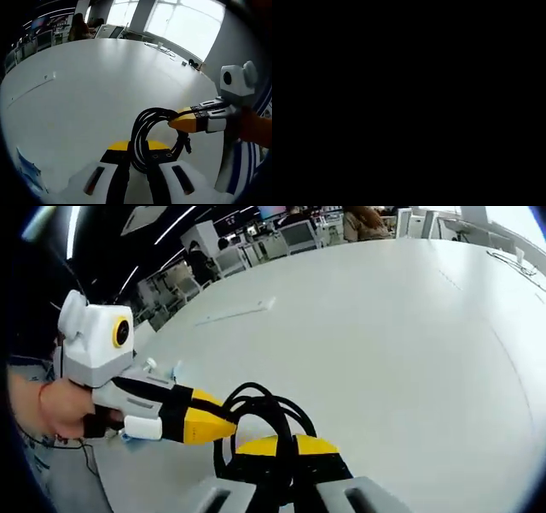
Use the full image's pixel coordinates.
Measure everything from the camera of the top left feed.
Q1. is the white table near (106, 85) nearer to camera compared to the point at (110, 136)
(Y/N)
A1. N

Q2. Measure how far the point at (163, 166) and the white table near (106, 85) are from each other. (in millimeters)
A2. 232 mm

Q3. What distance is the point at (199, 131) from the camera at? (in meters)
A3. 0.113 m

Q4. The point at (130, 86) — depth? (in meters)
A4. 0.264 m

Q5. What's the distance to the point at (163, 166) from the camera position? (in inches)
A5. 2.1 in

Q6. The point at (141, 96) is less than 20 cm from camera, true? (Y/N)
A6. N

